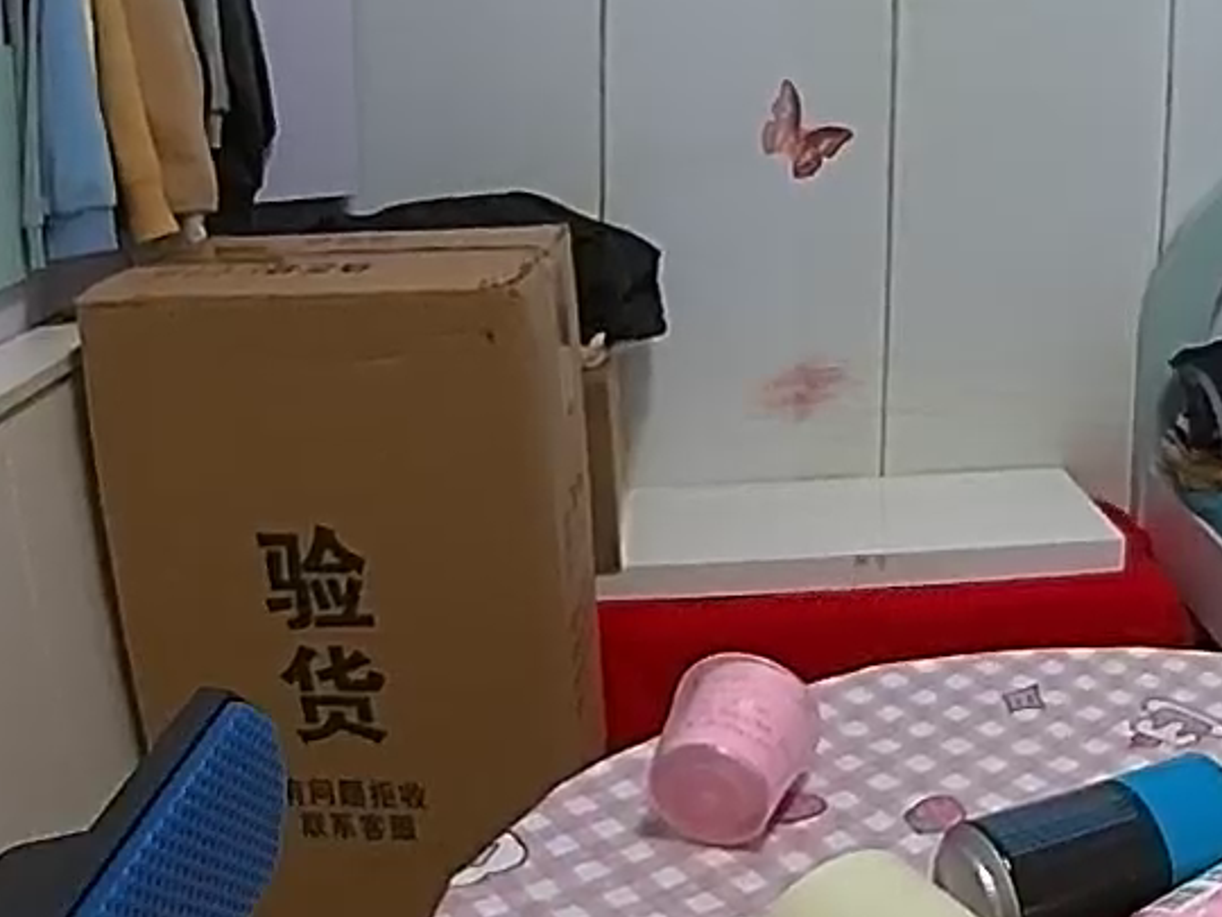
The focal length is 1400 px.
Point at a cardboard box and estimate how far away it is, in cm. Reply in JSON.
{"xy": [331, 435], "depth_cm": 116.6}
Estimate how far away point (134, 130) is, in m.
1.272
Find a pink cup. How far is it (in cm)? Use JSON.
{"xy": [732, 752], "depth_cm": 56.1}
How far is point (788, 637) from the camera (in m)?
1.619
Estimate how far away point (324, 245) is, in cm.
139.7
